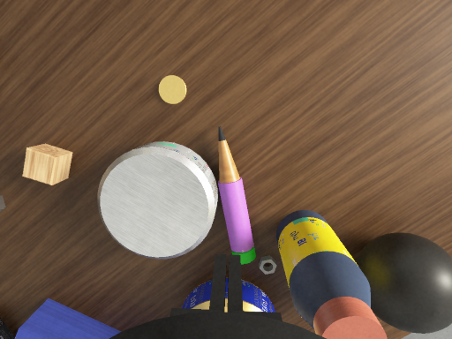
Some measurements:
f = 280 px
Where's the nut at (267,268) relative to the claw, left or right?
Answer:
right
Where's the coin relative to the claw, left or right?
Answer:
left
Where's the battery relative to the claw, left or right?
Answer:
left
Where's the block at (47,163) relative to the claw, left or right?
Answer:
left
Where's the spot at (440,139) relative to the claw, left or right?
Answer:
right
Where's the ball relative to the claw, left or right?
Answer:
right
